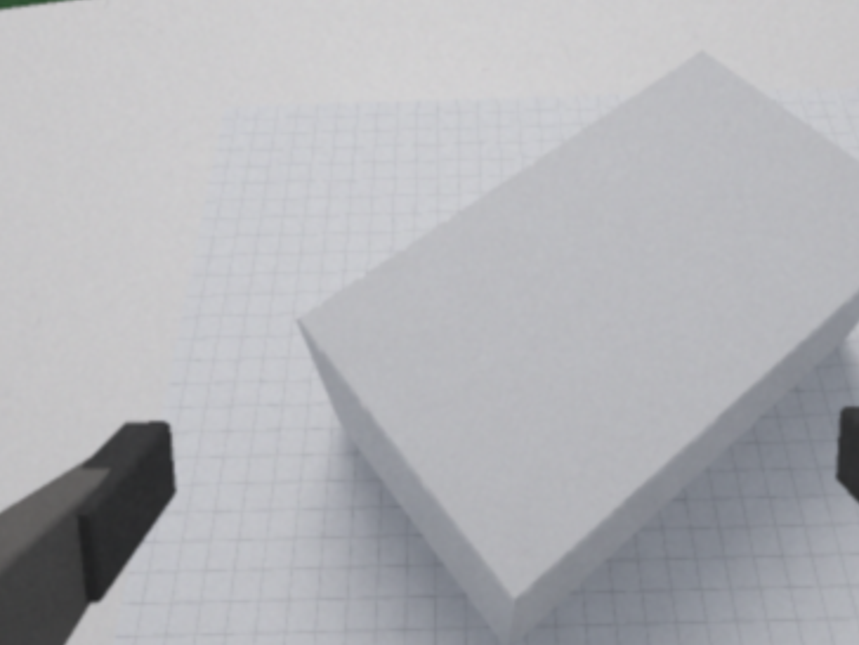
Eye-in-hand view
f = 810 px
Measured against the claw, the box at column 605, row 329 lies right.
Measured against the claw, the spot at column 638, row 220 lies right.
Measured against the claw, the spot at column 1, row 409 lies left.
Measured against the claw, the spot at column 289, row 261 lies left.
